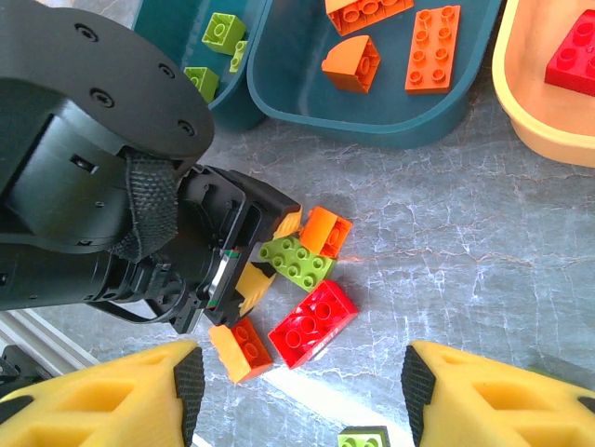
Suppose the image is cut in two down the middle and only the right piece is saved. Is the orange lego at pixel <437, 25> in the saved piece?
yes

From the camera's view, does putting your hand on the left side of the orange lego at pixel <437, 25> and pushing move the orange lego at pixel <437, 25> toward the orange brick at pixel <244, 356>?
no

